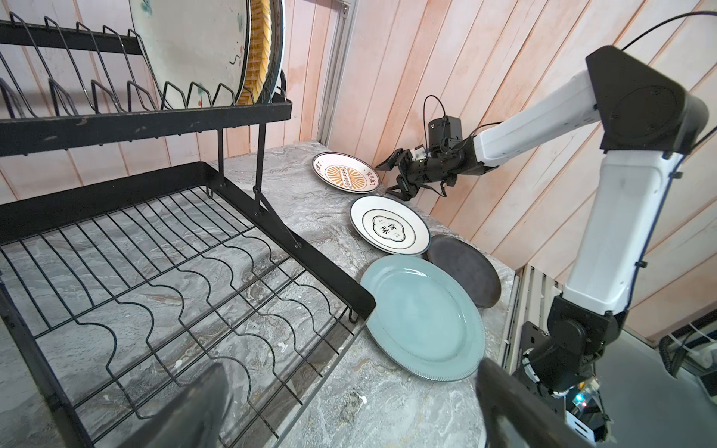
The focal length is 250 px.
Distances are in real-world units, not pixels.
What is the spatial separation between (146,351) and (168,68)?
309mm

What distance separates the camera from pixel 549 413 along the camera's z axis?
67 mm

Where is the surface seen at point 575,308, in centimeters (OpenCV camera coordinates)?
(31.4, 10.1, 35.1)

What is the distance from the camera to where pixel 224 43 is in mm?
253

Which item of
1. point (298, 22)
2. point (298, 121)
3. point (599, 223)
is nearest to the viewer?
point (599, 223)

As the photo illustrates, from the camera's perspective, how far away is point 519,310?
52.6 cm

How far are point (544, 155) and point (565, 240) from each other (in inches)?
8.01

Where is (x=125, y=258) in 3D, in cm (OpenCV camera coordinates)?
(-32.7, 3.6, 36.4)

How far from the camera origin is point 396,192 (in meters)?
0.701

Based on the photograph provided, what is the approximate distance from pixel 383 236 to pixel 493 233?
349mm

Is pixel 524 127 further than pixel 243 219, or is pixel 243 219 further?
pixel 243 219

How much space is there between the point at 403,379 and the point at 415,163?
44.0 centimetres

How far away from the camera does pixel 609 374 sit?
0.463 meters

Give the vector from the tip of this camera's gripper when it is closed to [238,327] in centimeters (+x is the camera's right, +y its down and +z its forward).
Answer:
(-14.5, 6.5, 22.9)

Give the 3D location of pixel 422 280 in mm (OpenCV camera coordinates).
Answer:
(137, 90, 486)

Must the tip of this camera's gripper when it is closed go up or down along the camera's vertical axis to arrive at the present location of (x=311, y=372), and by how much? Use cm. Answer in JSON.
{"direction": "down", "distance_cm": 12.0}

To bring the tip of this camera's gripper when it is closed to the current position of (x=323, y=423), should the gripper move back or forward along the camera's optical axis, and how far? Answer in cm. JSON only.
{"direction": "forward", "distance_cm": 19.7}

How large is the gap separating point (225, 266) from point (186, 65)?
0.257m

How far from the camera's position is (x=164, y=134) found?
0.201m

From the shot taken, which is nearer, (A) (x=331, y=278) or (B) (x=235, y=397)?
(B) (x=235, y=397)

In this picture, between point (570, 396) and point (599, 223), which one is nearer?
point (599, 223)

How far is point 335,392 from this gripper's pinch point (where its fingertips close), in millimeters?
264

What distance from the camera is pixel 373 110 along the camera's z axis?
77.6 cm

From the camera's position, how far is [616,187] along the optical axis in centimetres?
30.4

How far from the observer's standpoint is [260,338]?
0.329 m

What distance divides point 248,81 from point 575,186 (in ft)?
2.255

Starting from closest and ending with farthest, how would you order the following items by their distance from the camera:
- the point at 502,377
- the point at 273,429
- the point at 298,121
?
the point at 502,377 → the point at 273,429 → the point at 298,121
